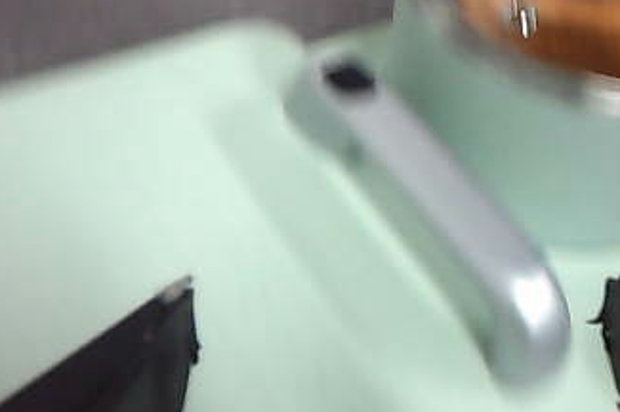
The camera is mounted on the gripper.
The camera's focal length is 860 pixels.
[request] Looking through the wrist camera, on which side of the gripper would you not find the steamer at (540, 142): left or right?
[reply] left
[request] Splitting the image down the middle, would the right piece hold less or more of the orange-brown potato at (569, 16) than the left piece?
[reply] more
